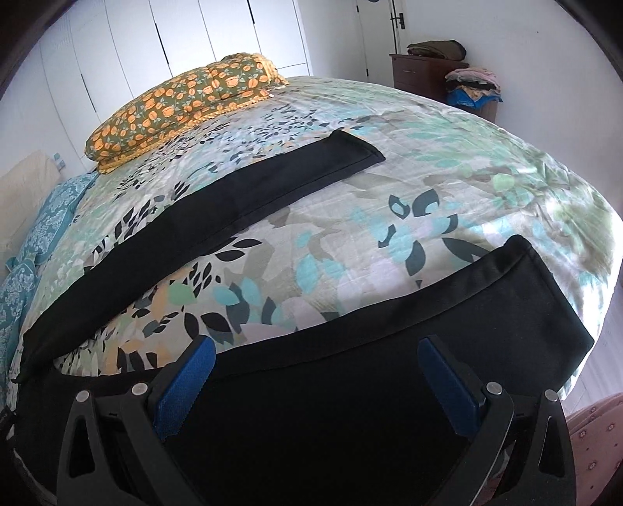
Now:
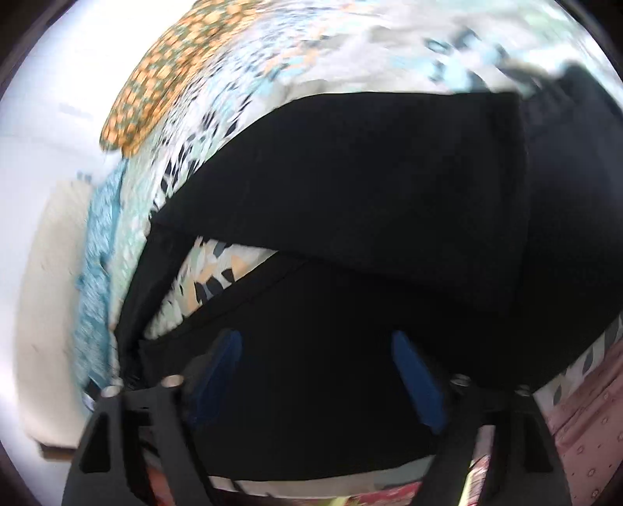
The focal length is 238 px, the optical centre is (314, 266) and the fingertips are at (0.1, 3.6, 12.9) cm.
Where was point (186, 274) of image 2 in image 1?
[111, 335]
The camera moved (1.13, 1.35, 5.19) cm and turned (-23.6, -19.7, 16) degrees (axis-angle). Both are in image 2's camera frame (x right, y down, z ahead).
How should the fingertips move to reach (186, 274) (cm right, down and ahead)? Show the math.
Same point in image 1: (111, 335)
Lens distortion: too large to triangulate
Depth ≈ 20.4 cm
Right of the camera ≈ -12.2 cm
Down from the camera ≈ 0.8 cm
Offset = (right, down, depth) - fingertips = (-12.2, 0.8, 20.4) - (0.1, 3.6, 12.9) = (-12.3, -2.8, 7.5) cm
Between the fingers? no
